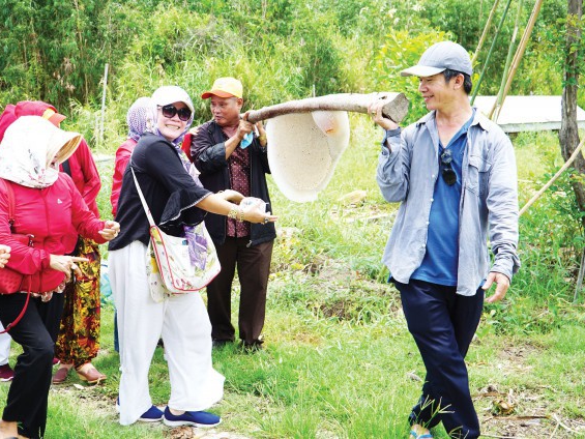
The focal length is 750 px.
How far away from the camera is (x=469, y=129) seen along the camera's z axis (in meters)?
3.60

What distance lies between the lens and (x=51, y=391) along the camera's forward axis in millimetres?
4827

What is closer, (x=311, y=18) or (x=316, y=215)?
(x=316, y=215)

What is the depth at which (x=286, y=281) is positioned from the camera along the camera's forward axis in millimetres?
6676

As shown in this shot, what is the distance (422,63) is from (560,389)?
233cm

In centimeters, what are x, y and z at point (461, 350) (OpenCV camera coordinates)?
(84, 66, 378)

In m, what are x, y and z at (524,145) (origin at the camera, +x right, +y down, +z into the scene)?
(3.80, -1.21, 12.38)

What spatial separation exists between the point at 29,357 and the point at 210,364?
109 centimetres

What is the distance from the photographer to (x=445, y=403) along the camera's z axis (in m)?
3.67

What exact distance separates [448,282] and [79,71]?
10.6 metres

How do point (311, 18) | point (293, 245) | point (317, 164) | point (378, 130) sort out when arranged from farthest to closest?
point (311, 18) → point (378, 130) → point (293, 245) → point (317, 164)

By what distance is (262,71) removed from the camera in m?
12.2

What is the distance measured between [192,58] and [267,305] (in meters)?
7.31

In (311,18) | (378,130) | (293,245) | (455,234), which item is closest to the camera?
(455,234)

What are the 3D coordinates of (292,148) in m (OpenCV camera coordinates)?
(0.00, -0.42, 4.43)

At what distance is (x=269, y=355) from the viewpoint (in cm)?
521

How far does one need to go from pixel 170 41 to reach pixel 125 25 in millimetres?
876

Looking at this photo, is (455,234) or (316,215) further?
(316,215)

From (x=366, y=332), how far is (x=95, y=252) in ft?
6.71

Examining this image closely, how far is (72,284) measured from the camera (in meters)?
5.06

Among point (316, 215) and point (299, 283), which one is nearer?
point (299, 283)

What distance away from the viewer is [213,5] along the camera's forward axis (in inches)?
568

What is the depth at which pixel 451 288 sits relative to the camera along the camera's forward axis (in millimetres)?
3643
